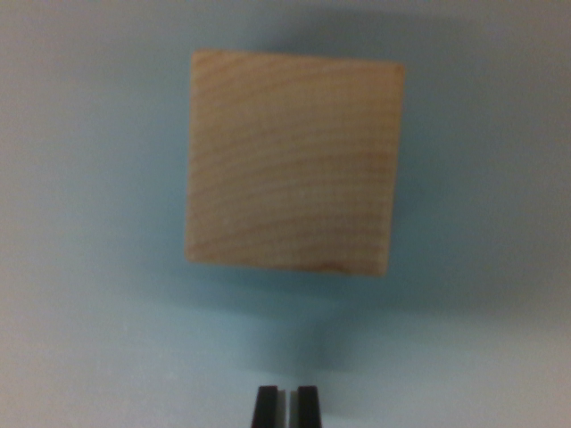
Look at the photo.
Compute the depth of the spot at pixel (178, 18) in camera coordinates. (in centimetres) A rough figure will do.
15 cm

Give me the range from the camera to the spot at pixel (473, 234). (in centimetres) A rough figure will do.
16 cm

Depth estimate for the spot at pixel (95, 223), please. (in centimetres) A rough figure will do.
16 cm

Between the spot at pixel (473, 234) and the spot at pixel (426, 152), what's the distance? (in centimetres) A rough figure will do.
3 cm

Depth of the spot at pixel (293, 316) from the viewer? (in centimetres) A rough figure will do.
16 cm

